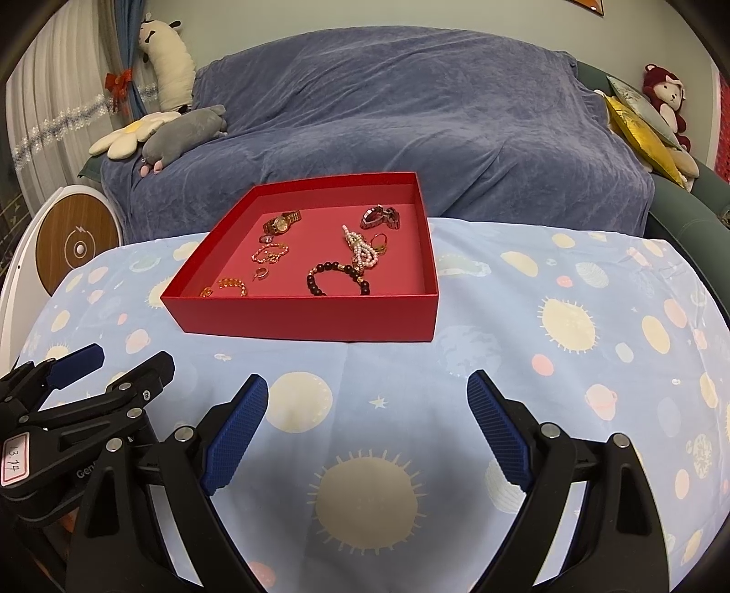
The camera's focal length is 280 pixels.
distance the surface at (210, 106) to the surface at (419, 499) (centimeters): 154.1
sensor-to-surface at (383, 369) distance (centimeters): 20.2
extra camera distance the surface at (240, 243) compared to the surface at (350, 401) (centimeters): 16.2
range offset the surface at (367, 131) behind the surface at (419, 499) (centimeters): 60.5
